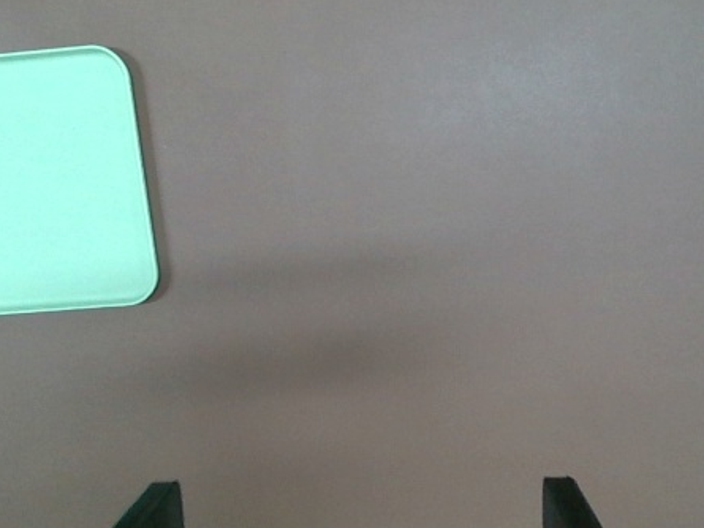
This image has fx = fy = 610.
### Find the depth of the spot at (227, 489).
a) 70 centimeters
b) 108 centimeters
a)

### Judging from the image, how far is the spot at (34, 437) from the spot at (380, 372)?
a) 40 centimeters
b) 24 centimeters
a)

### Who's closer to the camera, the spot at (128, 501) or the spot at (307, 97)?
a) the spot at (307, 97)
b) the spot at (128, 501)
a)

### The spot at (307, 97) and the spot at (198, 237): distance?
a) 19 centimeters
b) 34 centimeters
a)

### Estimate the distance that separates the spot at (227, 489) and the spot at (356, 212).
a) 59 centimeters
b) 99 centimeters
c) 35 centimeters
c)

